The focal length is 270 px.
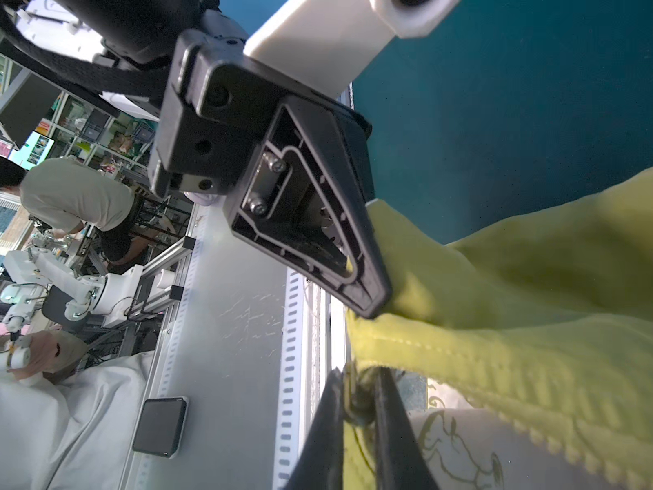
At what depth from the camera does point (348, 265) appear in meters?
0.10

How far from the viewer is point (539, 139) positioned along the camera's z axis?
8.94 inches

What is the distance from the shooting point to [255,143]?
119 mm

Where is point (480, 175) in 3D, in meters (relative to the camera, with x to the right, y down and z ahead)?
(0.155, -0.065, 0.258)

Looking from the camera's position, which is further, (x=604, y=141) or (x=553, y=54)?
(x=553, y=54)

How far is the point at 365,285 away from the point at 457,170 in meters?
0.23

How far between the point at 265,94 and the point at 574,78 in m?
0.29

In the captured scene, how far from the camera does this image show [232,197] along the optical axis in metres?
0.13

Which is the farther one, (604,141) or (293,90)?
(604,141)

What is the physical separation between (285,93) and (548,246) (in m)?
0.18

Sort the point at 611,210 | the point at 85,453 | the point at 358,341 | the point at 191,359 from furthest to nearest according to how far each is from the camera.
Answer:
1. the point at 85,453
2. the point at 191,359
3. the point at 611,210
4. the point at 358,341

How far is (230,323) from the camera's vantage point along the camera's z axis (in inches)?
19.52

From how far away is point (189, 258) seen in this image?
717mm

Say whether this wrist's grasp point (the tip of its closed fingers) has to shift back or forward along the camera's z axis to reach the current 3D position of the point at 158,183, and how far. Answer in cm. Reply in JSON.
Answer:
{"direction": "forward", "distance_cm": 2.9}

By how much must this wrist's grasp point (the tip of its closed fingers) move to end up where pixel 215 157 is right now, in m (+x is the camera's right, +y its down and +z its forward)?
(-0.056, -0.079, 0.024)

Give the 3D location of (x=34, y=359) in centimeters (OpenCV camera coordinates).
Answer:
(-70.7, 25.8, 76.8)

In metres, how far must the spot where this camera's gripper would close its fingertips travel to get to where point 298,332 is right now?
0.28

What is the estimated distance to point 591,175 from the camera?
7.66 inches

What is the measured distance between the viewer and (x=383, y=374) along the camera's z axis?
0.275 feet

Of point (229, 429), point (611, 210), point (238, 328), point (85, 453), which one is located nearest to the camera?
point (611, 210)

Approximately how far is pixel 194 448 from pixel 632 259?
1.838 feet

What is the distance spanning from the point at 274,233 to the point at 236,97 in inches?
2.03

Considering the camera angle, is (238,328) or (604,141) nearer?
(604,141)

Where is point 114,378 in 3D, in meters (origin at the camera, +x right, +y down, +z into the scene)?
(-0.561, 0.332, 0.823)

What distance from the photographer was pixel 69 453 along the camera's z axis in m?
0.74

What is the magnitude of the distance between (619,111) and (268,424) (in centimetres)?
46.4

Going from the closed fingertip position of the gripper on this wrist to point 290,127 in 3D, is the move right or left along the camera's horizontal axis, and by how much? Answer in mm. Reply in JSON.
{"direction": "left", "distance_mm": 23}
